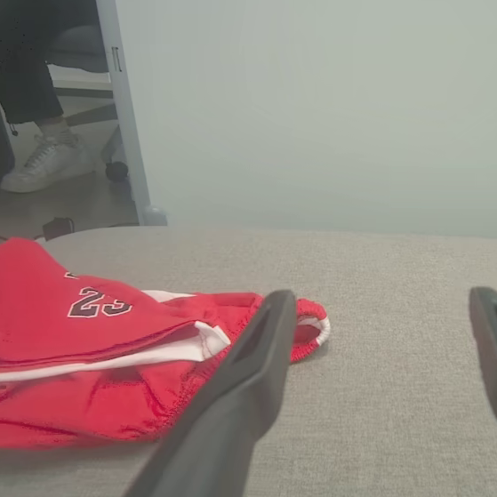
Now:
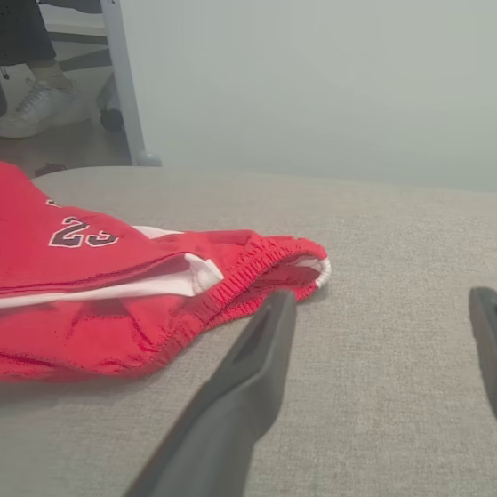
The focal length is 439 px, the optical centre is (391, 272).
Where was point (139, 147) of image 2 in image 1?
[144, 202]
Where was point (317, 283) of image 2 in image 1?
[318, 341]
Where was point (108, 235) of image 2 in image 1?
[122, 303]
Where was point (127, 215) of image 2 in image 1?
[137, 279]
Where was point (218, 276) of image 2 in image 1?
[225, 341]
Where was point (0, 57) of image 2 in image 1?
[9, 116]
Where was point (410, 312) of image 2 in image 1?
[406, 365]
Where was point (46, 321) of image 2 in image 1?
[68, 391]
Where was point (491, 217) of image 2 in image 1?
[482, 265]
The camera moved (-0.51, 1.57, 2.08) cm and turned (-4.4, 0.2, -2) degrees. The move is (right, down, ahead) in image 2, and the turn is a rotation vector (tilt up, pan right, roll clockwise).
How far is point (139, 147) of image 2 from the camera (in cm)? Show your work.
Match in image 1: (144, 202)
Lens distortion: too large to triangulate
Depth by eye ≈ 76.2 cm
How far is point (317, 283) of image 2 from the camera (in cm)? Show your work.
Match in image 1: (318, 341)
Lens distortion: small
Corrected for the turn = (318, 341) rotated by (4.4, -0.2, 2) degrees = (315, 304)
Shift in y = 304 - 283 = 21 px
Pixels from centre = 304 - 272 = 32 px
Depth = (focal length · move down - pixels from centre · move ahead) / shift = (439 · 1.57 - 32 · 2.08) / 21 = (689.23 - 66.56) / 21 = 622.67 / 21 = 29.7 cm
